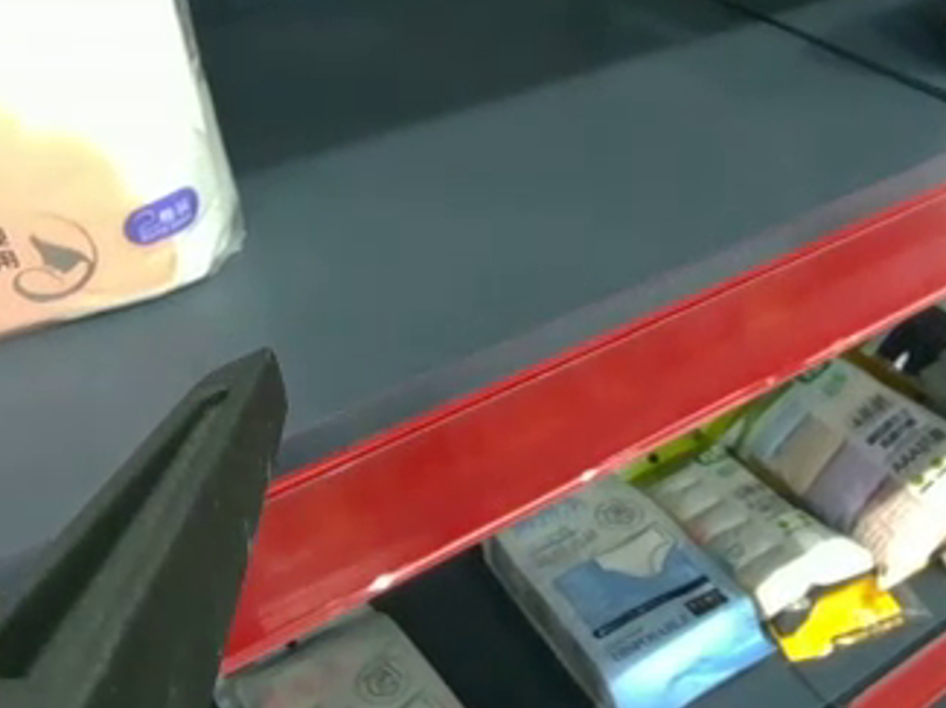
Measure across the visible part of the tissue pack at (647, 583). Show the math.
True size ≈ 12.6 cm
Edges: (558, 651), (697, 546)
Size in the image = √((697 − 558)² + (651 − 546)²) = 174 px
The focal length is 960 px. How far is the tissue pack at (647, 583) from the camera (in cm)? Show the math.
Depth = focal length × true size ÷ size in the image = 960 × 12.6 ÷ 174 = 69.5 cm
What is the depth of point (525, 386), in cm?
27.4
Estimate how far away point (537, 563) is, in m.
0.695
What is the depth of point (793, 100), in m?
0.386
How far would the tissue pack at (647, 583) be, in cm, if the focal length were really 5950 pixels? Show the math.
Depth = focal length × true size ÷ size in the image = 5950 × 12.6 ÷ 174 = 430.9 cm
